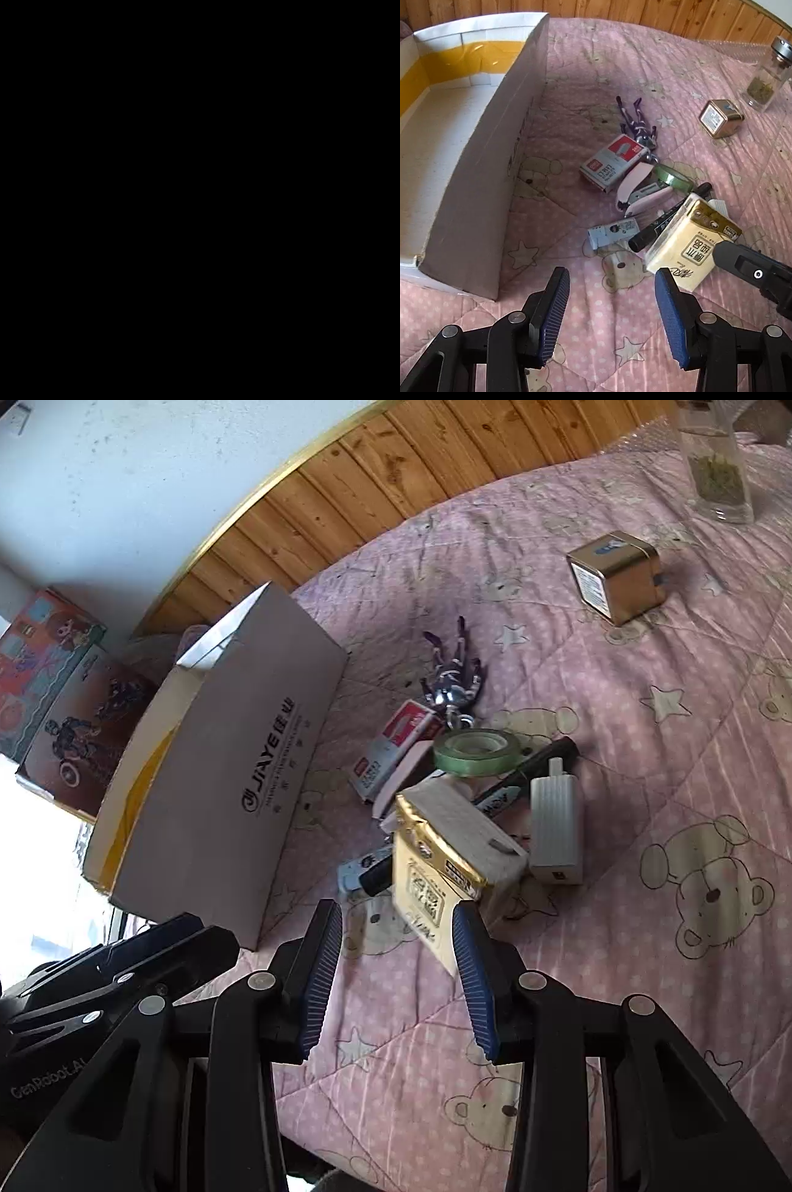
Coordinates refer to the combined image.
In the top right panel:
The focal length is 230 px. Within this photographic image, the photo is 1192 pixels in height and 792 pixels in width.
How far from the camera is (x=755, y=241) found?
23.7 cm

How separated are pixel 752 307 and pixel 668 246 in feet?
0.475

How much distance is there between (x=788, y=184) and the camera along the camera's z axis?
0.994 feet

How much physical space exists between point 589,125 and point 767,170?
0.294m

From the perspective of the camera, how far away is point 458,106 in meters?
0.286

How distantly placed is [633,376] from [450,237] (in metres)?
0.180

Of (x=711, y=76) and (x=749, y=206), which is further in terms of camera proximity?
(x=711, y=76)

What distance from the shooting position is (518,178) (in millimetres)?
239

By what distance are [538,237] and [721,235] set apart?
0.523 feet

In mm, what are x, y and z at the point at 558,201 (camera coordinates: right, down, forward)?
(-37, 5, 232)

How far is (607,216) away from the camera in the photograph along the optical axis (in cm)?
23.1

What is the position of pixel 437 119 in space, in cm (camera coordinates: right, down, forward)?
(-23.2, -11.5, 27.0)

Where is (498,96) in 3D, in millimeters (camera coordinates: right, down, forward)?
(-64, -66, 134)

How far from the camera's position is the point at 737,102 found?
397mm

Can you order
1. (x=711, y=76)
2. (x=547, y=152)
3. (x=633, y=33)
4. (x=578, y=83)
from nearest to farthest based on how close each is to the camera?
(x=547, y=152), (x=578, y=83), (x=711, y=76), (x=633, y=33)

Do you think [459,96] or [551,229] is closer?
[551,229]

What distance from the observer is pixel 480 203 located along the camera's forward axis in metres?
0.135

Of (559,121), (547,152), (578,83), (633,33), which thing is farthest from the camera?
(633,33)

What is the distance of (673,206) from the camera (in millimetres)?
242

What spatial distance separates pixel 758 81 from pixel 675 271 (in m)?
0.473

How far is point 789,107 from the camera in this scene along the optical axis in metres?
0.472

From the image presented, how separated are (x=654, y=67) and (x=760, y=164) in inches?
10.69

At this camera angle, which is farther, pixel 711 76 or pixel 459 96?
pixel 711 76
